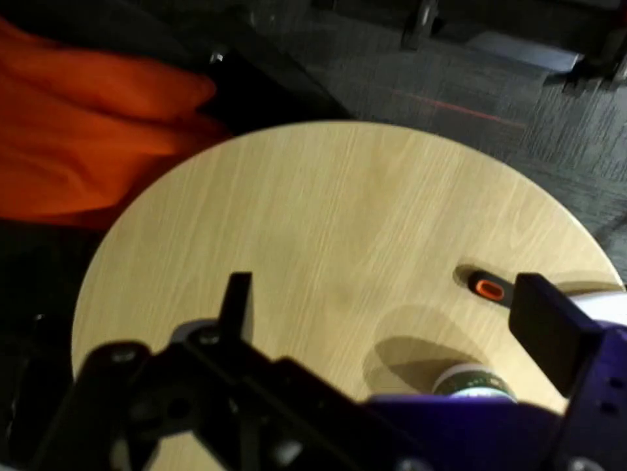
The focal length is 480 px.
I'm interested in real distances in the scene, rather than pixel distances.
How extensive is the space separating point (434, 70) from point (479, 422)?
1.338m

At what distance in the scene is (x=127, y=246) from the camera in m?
0.739

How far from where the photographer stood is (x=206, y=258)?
0.729m

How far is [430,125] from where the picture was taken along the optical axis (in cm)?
135.1

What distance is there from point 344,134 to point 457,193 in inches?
6.77

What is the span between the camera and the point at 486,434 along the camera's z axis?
0.088 m

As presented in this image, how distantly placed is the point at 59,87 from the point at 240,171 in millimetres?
248

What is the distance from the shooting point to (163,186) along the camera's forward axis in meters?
0.701

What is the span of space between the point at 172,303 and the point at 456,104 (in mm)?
956

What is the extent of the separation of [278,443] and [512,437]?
0.045 metres

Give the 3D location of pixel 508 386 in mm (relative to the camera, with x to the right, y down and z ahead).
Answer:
(293, 227, 736)

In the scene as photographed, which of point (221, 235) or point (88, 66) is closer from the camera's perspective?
point (88, 66)

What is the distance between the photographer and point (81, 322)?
79.2 centimetres

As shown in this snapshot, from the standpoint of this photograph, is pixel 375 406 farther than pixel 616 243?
No

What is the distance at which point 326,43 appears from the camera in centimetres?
131.6

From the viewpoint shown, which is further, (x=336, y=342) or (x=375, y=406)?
(x=336, y=342)

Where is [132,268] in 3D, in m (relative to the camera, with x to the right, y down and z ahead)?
(-0.287, 0.052, 0.749)

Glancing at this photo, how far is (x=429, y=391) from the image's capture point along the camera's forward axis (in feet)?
2.477

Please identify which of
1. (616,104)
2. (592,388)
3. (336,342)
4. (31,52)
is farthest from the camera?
(616,104)

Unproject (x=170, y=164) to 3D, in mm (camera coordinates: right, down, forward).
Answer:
(-214, -106, 710)

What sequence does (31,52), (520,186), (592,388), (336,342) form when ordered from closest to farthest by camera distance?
(592,388) < (31,52) < (520,186) < (336,342)

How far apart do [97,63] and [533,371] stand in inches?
28.51

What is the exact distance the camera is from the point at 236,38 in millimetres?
750
